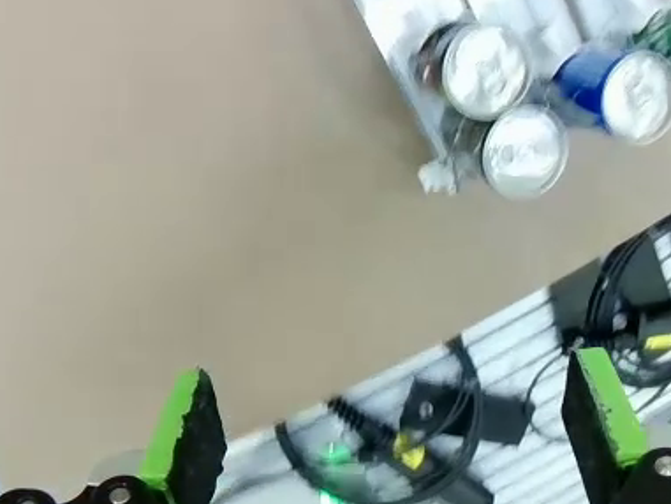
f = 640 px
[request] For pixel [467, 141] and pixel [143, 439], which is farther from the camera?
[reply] Pixel [143, 439] is the more distant one.
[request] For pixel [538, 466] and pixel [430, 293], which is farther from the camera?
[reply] Pixel [538, 466] is the more distant one.
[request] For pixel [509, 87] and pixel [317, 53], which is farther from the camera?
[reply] Pixel [317, 53] is the more distant one.
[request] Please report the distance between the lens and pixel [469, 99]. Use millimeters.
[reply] Maybe 343 millimetres.
